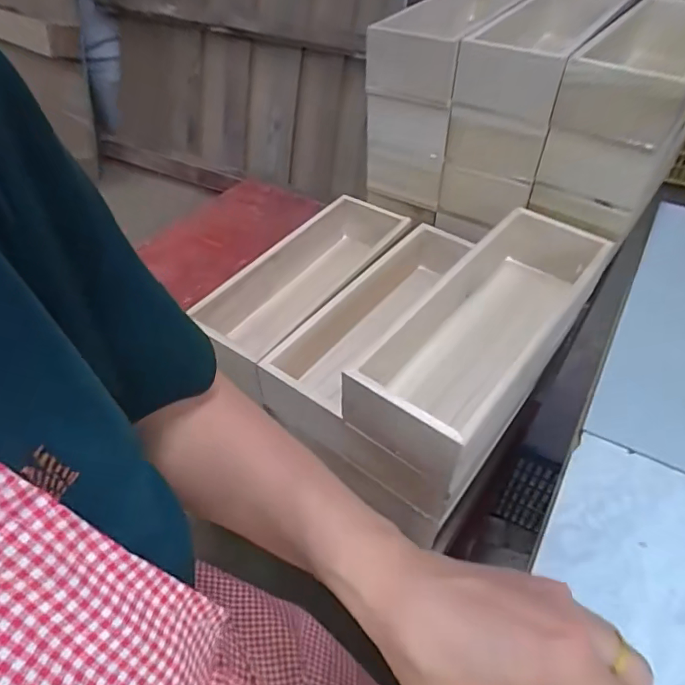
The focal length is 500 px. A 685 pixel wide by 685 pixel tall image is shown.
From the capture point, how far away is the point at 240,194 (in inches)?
46.59

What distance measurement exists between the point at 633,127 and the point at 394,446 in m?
0.362

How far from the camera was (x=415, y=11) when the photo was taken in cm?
63.4

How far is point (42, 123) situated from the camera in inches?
6.88

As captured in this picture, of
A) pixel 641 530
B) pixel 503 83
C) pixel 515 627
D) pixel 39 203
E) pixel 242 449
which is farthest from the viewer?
pixel 503 83

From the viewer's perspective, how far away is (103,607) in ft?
0.459

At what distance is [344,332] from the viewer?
55.0 cm

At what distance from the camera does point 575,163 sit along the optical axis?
505 millimetres

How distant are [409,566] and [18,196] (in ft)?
0.723

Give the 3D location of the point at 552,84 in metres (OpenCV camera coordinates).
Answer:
(0.198, -0.243, 0.472)

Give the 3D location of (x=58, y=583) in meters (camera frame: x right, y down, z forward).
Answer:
(-0.075, 0.063, 0.132)

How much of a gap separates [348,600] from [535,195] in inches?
18.57

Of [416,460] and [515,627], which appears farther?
[416,460]

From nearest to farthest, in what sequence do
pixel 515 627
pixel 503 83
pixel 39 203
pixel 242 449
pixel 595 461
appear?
pixel 39 203 → pixel 515 627 → pixel 242 449 → pixel 595 461 → pixel 503 83

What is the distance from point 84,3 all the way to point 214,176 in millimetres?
984

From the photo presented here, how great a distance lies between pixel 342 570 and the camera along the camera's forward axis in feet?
0.778

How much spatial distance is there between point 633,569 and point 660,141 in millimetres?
371

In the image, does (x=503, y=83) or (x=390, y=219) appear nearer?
(x=503, y=83)

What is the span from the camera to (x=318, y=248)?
65.2 centimetres

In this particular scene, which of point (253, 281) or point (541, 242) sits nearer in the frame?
point (541, 242)

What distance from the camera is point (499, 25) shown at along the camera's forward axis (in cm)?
63.0

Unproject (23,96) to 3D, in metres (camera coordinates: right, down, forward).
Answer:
(-0.106, -0.082, 0.167)

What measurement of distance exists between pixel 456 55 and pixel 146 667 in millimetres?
554
